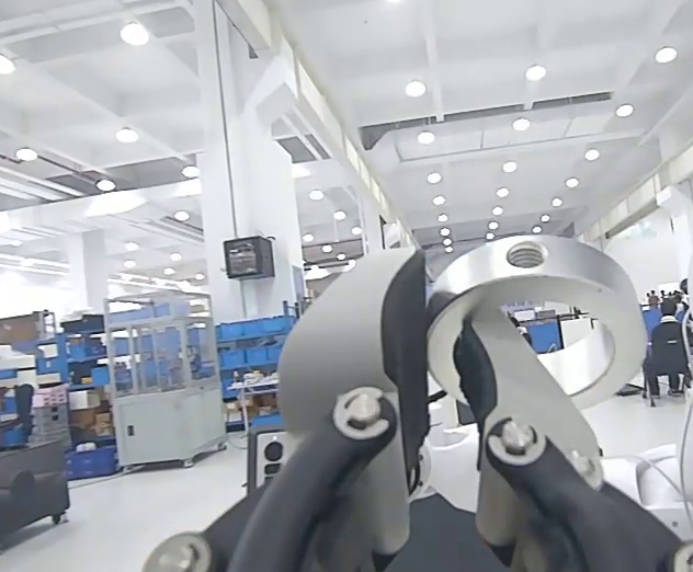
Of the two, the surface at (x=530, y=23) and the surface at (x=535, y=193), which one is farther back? That's the surface at (x=535, y=193).
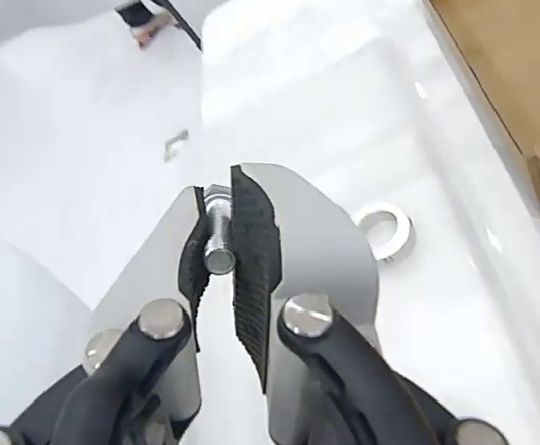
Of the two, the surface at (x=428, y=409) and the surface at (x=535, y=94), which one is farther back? That's the surface at (x=535, y=94).
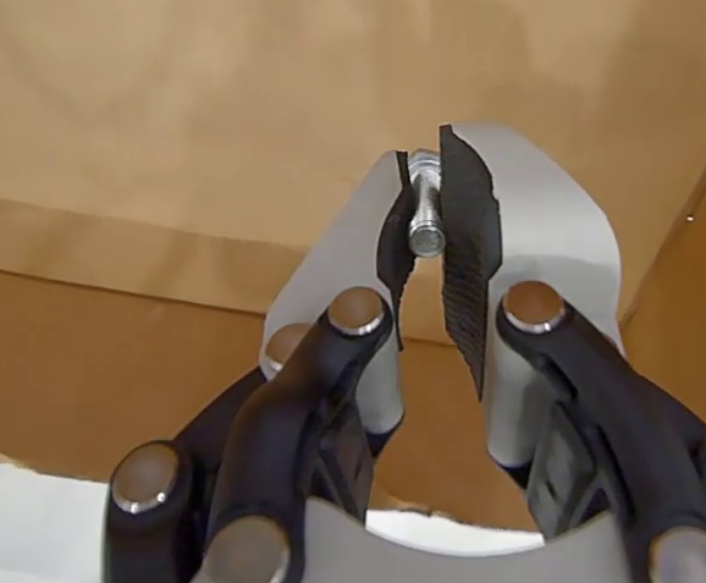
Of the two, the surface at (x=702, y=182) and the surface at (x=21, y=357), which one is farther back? That's the surface at (x=21, y=357).
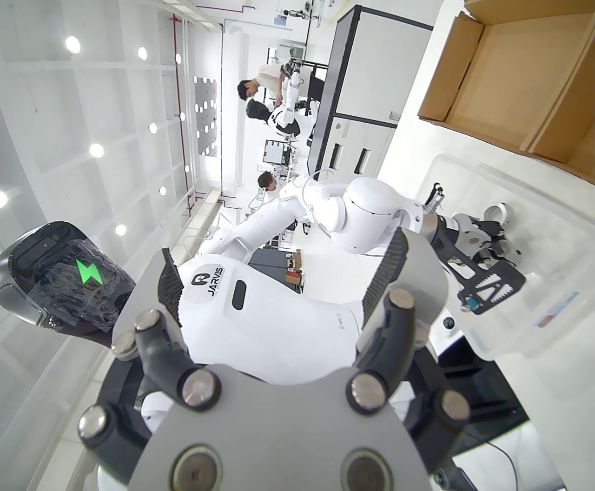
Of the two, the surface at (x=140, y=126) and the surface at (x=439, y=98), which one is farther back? That's the surface at (x=140, y=126).
